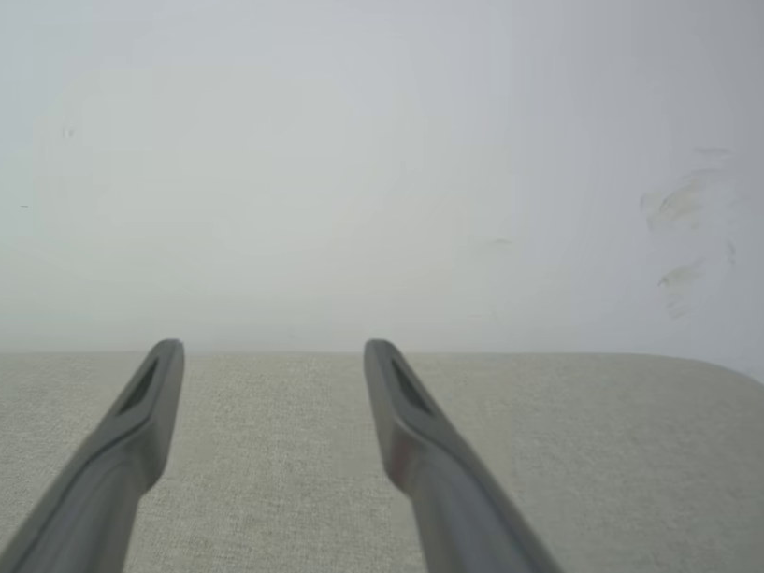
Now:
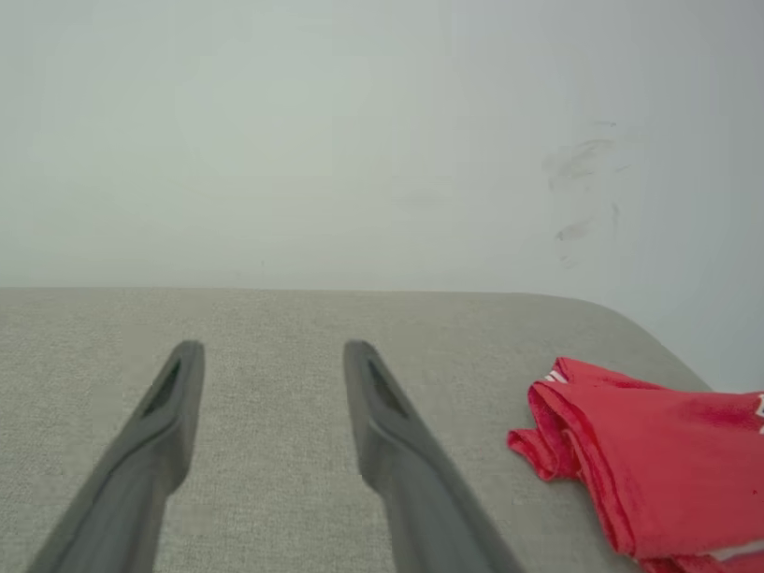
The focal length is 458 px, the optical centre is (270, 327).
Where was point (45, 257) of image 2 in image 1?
[95, 319]
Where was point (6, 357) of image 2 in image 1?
[39, 445]
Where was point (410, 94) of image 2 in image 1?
[474, 135]
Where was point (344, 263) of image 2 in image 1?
[407, 318]
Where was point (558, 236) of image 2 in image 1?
[661, 281]
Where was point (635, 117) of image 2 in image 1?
[748, 143]
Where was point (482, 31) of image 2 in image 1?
[557, 60]
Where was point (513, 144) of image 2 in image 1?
[600, 181]
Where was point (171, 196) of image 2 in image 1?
[219, 255]
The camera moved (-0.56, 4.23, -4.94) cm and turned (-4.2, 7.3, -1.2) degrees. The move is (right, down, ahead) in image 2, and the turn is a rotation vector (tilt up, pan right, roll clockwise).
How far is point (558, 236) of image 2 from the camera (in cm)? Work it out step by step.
Match in image 1: (661, 281)
Lens distortion: too large to triangulate
Depth by eye ≈ 63.7 cm
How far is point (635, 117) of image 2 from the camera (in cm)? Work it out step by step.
Match in image 1: (748, 143)
Lens distortion: too large to triangulate
Depth by eye ≈ 55.5 cm
